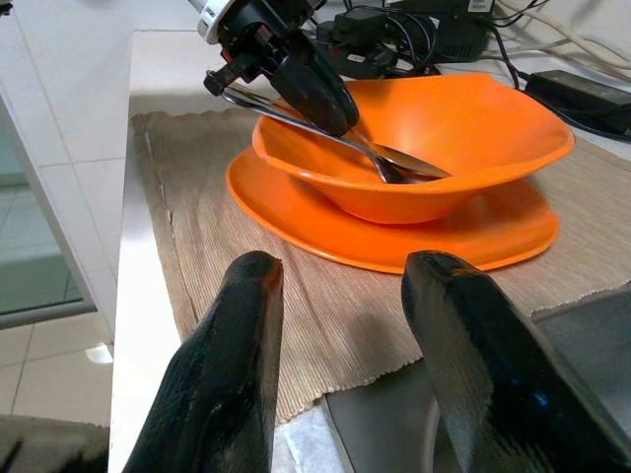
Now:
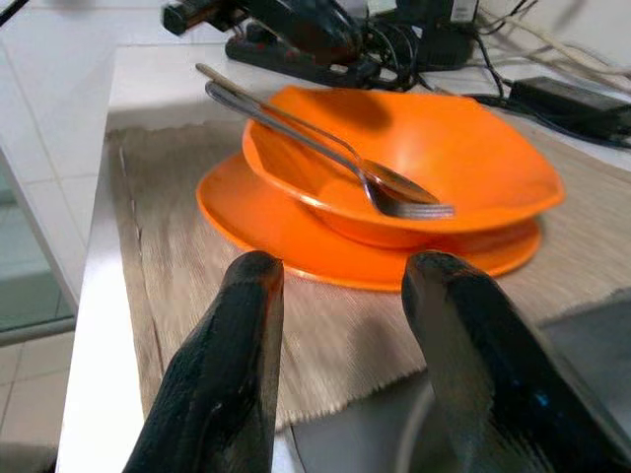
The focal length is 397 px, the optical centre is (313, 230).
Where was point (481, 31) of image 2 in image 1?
[498, 22]
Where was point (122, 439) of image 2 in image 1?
hidden
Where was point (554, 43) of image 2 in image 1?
[571, 37]
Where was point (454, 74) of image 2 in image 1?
[469, 66]
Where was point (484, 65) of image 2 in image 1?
[500, 57]
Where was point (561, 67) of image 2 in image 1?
[578, 61]
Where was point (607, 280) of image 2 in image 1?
[623, 270]
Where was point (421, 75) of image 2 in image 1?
[437, 66]
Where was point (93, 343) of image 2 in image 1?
[133, 318]
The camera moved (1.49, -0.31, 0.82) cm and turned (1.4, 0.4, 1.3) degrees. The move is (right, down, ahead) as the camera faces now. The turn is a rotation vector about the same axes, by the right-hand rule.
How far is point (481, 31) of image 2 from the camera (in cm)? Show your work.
Match in image 1: (498, 22)
Lens distortion: small
With the camera's turn undone = (498, 22) rotated by (-1.4, -0.4, -1.3) degrees = (488, 31)
Disparity in x = 488 - 481 = 7 px, too small to triangulate
Depth: about 62.5 cm
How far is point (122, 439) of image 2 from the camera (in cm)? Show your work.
Match in image 1: hidden, so can't triangulate
Depth: about 15.2 cm
